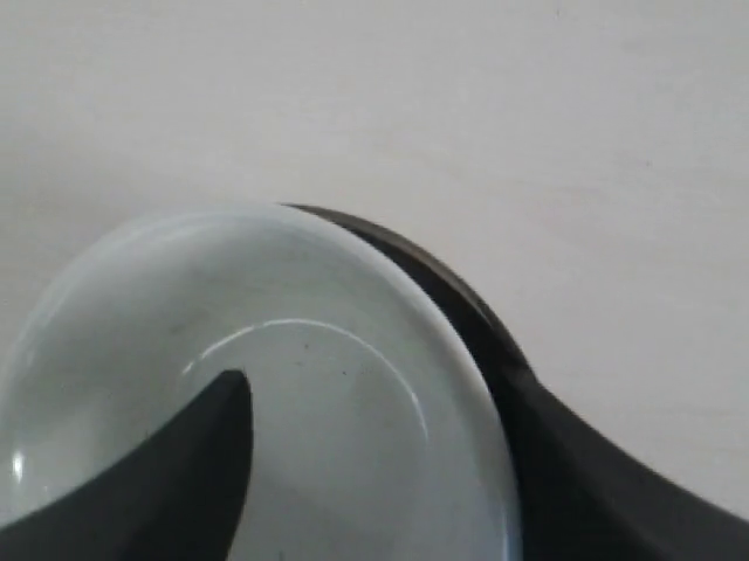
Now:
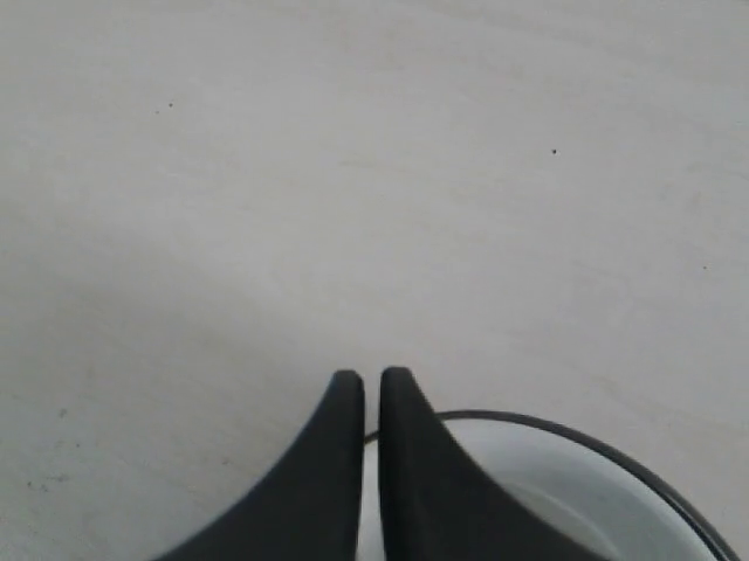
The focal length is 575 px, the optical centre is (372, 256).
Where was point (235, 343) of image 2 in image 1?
[72, 201]
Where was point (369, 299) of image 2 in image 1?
[203, 129]
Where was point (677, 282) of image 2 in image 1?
[530, 42]
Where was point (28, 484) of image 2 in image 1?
out of view
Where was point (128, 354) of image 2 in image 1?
out of view
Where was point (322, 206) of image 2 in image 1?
[140, 32]
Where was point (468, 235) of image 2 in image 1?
[302, 34]
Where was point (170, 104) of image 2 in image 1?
out of view
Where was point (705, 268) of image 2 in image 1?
[561, 19]
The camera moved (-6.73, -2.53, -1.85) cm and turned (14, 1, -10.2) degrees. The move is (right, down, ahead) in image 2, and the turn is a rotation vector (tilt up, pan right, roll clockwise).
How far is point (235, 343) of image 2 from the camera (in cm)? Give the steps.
Match in image 1: (72, 201)
Lens distortion: small
Corrected for the turn = (72, 201) rotated by (-14, -1, 10.2) degrees = (63, 288)
Shift in x = 63 - 235 = -172 px
Pixels from centre = 63 - 372 = -309 px
Depth = (focal length * move right - pixels from centre * move ahead) / shift = (575 * (-6.73) - (-309) * (-1.85)) / (-172) = (-3869.75 - 571.65) / (-172) = -4441.4 / (-172) = 25.8 cm
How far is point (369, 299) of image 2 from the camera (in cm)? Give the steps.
Match in image 1: (203, 129)
Lens distortion: small
Corrected for the turn = (203, 129) rotated by (-14, -1, 10.2) degrees = (209, 243)
Shift in x = 209 - 369 = -160 px
Pixels from centre = 209 - 372 = -163 px
Depth = (focal length * move right - pixels from centre * move ahead) / shift = (575 * (-6.73) - (-163) * (-1.85)) / (-160) = (-3869.75 - 301.55) / (-160) = -4171.3 / (-160) = 26.1 cm
